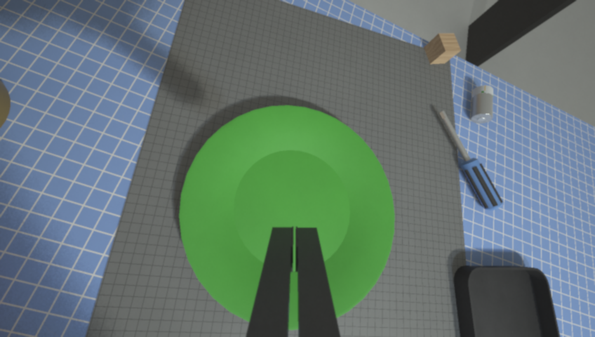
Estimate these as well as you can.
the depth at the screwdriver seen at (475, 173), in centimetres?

33.5

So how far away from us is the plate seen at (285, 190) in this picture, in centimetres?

27.7

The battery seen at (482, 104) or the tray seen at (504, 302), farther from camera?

battery

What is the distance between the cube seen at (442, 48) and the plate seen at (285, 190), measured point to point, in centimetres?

30.8

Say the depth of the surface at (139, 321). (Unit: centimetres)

21.8

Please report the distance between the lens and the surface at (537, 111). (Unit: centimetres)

43.4

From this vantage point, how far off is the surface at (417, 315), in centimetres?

28.5

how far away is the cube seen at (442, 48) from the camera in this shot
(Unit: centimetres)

36.7

